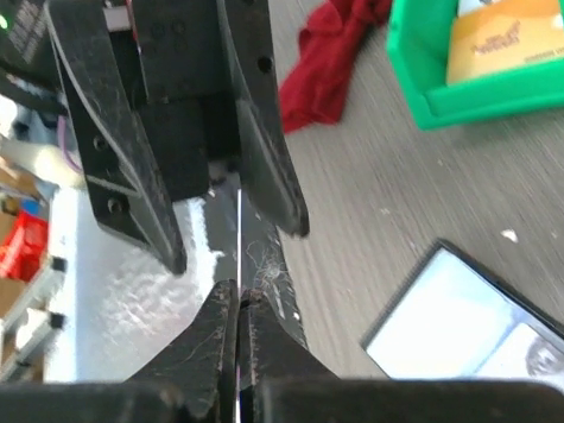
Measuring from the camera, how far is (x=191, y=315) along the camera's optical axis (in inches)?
22.83

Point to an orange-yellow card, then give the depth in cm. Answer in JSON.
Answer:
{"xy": [505, 45], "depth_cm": 35.7}

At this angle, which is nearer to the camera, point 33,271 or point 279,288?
point 279,288

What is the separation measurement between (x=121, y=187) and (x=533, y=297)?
0.257 m

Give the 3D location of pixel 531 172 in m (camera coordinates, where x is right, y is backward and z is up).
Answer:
(0.164, -0.349, 0.025)

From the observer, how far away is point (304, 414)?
0.109 feet

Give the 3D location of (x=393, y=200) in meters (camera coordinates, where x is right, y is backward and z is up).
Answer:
(0.090, -0.425, 0.009)

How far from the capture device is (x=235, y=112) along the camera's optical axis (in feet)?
0.828

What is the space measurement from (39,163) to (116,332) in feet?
1.353

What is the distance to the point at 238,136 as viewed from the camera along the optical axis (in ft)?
0.857

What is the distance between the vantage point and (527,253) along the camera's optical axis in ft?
1.102

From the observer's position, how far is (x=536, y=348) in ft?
0.996

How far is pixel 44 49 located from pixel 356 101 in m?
0.291

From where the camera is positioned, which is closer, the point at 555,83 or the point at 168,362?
the point at 168,362

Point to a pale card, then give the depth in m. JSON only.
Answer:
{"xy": [547, 359], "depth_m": 0.297}

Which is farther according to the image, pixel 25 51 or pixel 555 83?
pixel 555 83

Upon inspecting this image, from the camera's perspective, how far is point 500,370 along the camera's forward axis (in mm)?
314

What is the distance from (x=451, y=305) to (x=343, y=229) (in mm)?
129

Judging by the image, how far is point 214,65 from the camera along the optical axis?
24.1 centimetres
